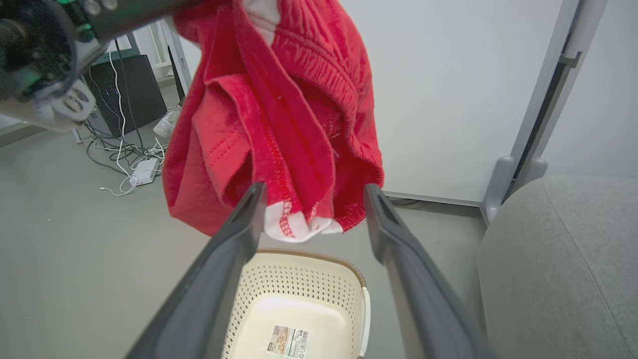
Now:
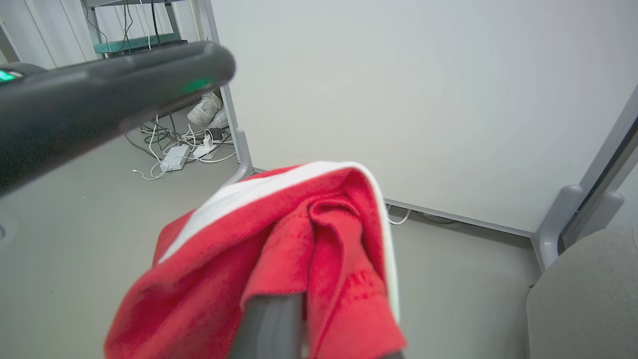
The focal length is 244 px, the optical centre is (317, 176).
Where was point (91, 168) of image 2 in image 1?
[55, 190]
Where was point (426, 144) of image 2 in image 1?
[382, 134]
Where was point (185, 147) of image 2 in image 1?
[154, 161]
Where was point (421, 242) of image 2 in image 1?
hidden
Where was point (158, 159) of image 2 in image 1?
[128, 174]
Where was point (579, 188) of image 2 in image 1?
[511, 158]
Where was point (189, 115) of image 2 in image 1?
[155, 129]
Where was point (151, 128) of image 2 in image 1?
[116, 146]
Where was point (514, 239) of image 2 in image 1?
[466, 210]
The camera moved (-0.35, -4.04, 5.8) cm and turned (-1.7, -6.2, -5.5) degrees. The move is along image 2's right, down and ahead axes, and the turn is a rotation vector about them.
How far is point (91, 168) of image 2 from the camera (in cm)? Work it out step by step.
Match in image 1: (55, 190)
Lens distortion: too large to triangulate
Estimated depth: about 116.9 cm
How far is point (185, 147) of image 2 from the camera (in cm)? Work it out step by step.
Match in image 1: (154, 161)
Lens distortion: small
Corrected for the turn = (154, 161) rotated by (1.7, 6.2, 5.5) degrees = (192, 141)
Disparity in x = 192 - 185 = 7 px, too small to triangulate
Estimated depth: about 122.8 cm
